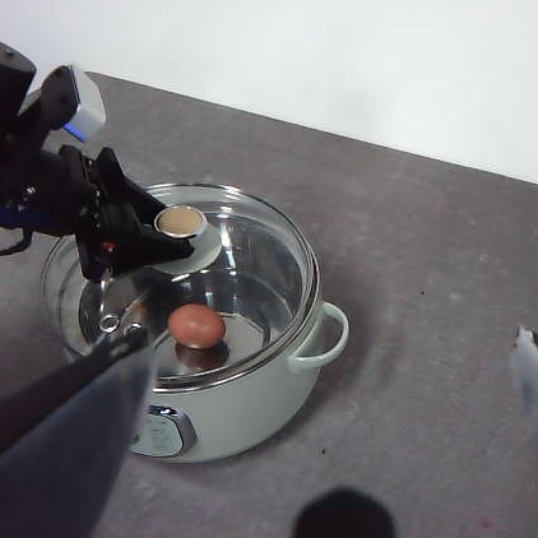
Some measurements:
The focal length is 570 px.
Input: What's the remaining forward stroke to the pot at (225,398)?
A: 13.0 centimeters B: 18.8 centimeters C: 27.1 centimeters
Output: C
Input: To center the pot at (225,398) on the gripper's axis, what sideways and vertical motion is required?
A: left by 8.9 centimeters; down by 22.3 centimeters B: right by 8.9 centimeters; up by 22.3 centimeters C: left by 8.9 centimeters; up by 22.3 centimeters D: right by 8.9 centimeters; down by 22.3 centimeters
Output: A
Input: Along the gripper's pointing direction, how far is the fingertip plane from the egg at (195,325)?
A: 63.4 centimeters B: 37.0 centimeters C: 108.7 centimeters
Output: B
